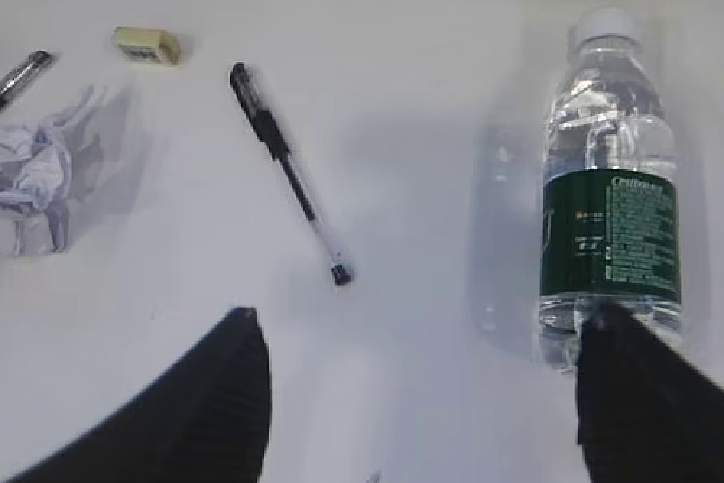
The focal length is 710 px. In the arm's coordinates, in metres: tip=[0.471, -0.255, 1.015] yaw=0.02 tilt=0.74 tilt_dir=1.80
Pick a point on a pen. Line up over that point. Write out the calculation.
Pen: at (266, 127)
Spot straight below the gripper: (499, 366)
Offset right in the image ≈ -0.126 m
Offset up in the image ≈ 0.134 m
Image right, in the arm's axes = (cos(yaw), sin(yaw)) = (cos(0.02), sin(0.02)) = (1.000, 0.020)
Image up, in the arm's axes = (-sin(yaw), cos(yaw)) = (-0.020, 1.000)
Move = offset right · image right + offset up · image up = -0.126 · (1.000, 0.020) + 0.134 · (-0.020, 1.000) = (-0.129, 0.131) m
Target = tip + move = (0.471, -0.255) + (-0.129, 0.131) = (0.342, -0.124) m
Length of the move = √((-0.129)² + 0.131²) = 0.184 m
Lined up before moving (within 0.02 m)? 0.184 ≥ 0.02, so no
